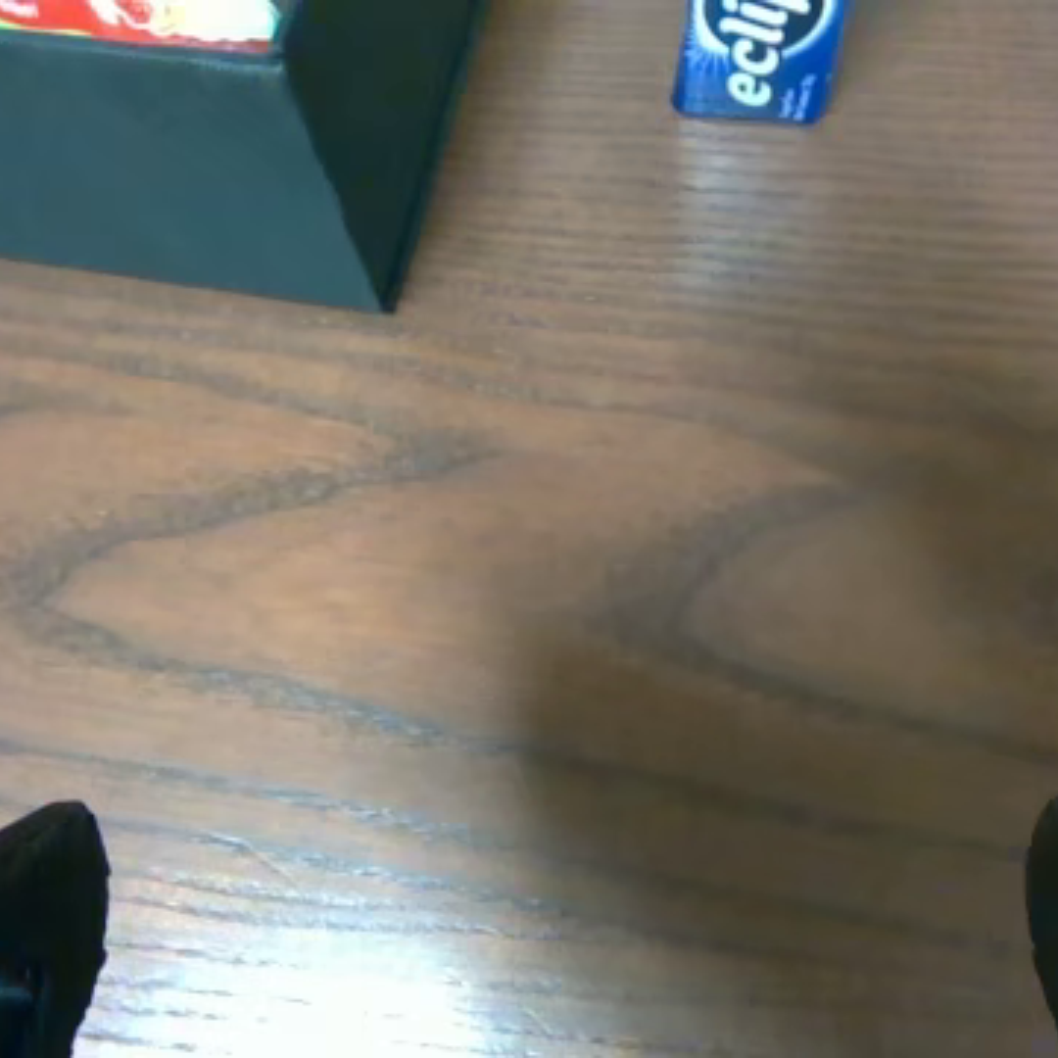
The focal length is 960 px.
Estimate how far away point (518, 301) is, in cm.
22.8
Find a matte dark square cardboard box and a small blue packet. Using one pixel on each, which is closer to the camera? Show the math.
Matte dark square cardboard box: at (160, 163), depth ≈ 19.1 cm
Small blue packet: at (759, 48), depth ≈ 22.4 cm
Compare the depths: 19.1 < 22.4
Closer to the camera: matte dark square cardboard box
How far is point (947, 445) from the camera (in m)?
0.210
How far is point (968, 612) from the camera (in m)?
0.197
